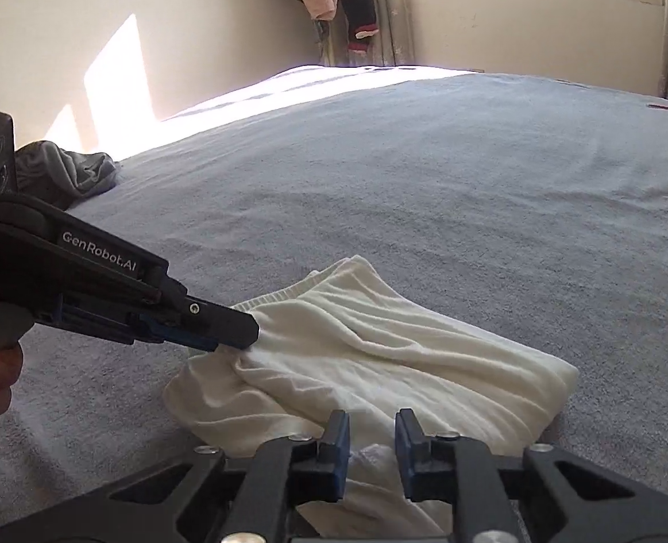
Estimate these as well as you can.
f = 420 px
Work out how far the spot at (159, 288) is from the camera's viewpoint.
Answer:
17.1 centimetres
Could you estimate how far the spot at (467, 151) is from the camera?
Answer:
54.0 centimetres
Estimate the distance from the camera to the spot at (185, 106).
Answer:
199.3 centimetres
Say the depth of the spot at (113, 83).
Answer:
163.3 centimetres
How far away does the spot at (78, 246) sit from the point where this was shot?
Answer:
14.5 centimetres
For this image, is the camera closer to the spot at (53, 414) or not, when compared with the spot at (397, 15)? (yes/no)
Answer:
yes
